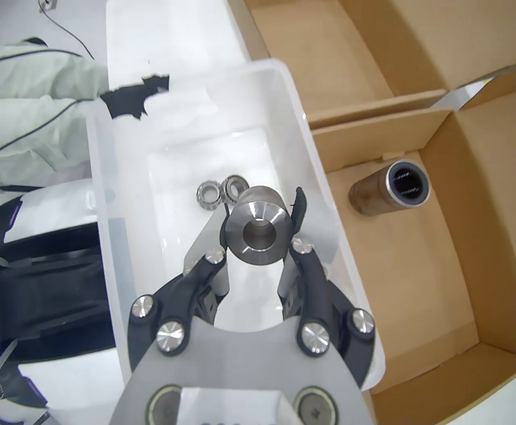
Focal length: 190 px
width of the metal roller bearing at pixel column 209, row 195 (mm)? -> 31
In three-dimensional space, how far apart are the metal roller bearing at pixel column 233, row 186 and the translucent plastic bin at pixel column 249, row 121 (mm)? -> 95
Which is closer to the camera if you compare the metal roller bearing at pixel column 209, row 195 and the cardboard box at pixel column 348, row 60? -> metal roller bearing
